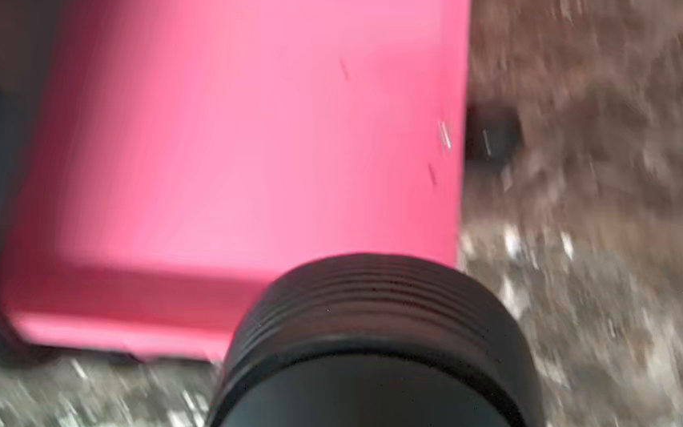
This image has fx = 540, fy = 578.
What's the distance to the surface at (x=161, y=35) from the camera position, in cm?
Maybe 23.2 centimeters.
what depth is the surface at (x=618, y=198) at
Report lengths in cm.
The depth is 30.2 centimeters.
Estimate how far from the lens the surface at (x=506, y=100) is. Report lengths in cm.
It's 33.2 centimeters away.
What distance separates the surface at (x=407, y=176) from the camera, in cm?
Close to 21.3 centimeters.
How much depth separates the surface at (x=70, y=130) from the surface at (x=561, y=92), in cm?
I'd say 11.7 centimeters.
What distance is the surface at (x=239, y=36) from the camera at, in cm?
The depth is 23.1 centimeters.
